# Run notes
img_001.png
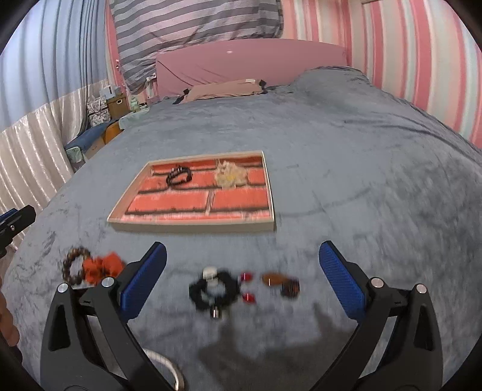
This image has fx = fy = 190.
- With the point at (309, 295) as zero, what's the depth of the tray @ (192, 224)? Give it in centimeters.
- 8.3 centimeters farther.
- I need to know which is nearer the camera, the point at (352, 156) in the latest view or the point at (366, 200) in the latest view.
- The point at (366, 200) in the latest view is nearer.
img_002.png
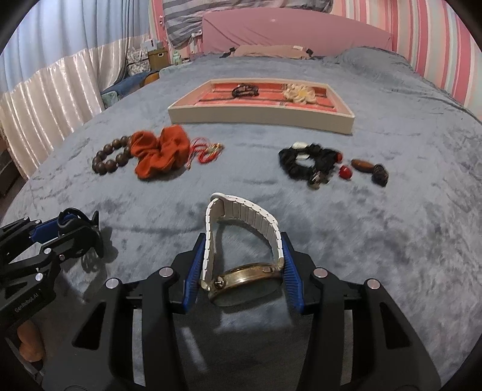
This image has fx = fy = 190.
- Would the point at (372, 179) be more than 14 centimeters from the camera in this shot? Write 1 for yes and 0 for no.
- 1
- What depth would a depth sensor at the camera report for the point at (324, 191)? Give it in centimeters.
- Looks like 18.0 centimeters.
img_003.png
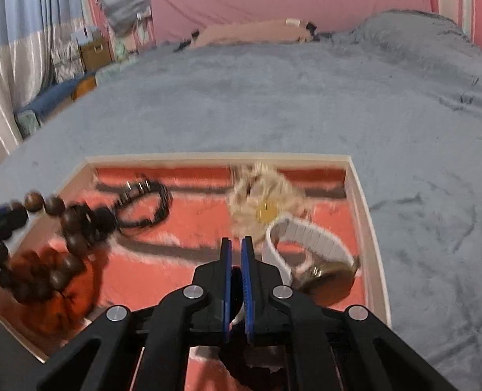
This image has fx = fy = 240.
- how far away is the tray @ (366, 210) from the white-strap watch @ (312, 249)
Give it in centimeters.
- It comes to 5.4 centimeters.
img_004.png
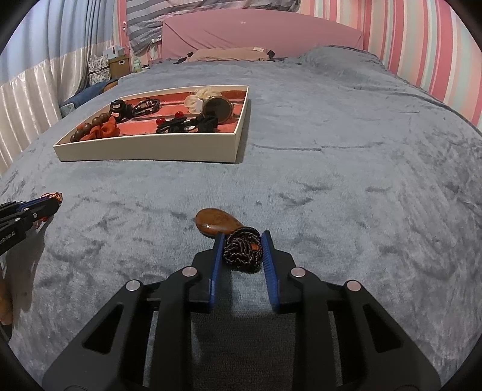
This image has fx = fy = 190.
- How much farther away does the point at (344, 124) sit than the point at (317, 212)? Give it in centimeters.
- That's about 14.4 centimeters.
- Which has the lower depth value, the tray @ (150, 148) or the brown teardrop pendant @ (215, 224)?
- The brown teardrop pendant is closer to the camera.
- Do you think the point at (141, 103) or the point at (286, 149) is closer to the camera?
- I'd say the point at (286, 149).
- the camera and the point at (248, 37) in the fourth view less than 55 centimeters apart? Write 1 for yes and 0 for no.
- 0
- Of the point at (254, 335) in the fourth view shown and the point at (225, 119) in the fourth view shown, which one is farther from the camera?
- I'd go with the point at (225, 119) in the fourth view shown.
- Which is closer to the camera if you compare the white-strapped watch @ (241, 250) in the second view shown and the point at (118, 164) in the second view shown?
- The white-strapped watch @ (241, 250) in the second view shown, by the look of it.
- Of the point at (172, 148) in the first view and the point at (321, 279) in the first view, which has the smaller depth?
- The point at (321, 279) in the first view, I think.
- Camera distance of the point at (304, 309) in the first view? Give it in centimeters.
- Around 19.8 centimeters.
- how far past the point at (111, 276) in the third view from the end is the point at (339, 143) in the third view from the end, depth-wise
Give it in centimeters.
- It's 12.4 centimeters deeper.
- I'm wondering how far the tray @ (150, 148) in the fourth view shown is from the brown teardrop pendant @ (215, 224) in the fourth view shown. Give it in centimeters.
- Approximately 12.4 centimeters.
